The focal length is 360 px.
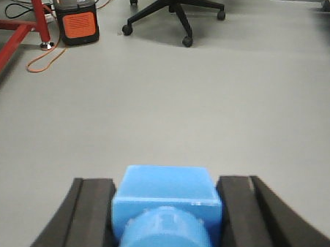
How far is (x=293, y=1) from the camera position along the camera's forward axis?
2.45 m

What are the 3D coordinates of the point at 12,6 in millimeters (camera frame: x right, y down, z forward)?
(-977, -747, 2353)

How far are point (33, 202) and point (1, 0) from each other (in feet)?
5.36

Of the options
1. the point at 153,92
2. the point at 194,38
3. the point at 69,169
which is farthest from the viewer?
the point at 194,38

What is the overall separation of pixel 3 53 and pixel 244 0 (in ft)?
5.11

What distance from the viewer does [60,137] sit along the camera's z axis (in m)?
1.58

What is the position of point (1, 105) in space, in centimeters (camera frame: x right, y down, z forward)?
(-75.5, -8.3, 171.2)

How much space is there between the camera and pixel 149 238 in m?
0.09

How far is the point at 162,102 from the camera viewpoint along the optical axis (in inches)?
68.63

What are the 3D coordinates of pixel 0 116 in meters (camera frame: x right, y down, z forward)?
(-0.735, -0.031, 1.662)

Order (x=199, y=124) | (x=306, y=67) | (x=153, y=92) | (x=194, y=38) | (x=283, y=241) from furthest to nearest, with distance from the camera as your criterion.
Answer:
(x=194, y=38) > (x=306, y=67) > (x=153, y=92) > (x=199, y=124) > (x=283, y=241)

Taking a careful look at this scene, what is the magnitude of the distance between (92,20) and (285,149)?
1193 millimetres

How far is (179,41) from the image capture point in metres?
2.10

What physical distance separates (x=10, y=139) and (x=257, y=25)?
5.009 feet

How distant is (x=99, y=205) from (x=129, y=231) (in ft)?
0.04

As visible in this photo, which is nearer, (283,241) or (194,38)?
(283,241)

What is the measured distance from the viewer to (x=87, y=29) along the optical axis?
6.580 ft

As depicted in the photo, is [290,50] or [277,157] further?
[290,50]

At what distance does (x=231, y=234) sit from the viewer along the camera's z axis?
0.318 feet

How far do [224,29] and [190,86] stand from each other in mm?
579

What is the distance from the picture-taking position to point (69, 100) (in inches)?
68.57

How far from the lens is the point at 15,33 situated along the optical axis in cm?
189.2
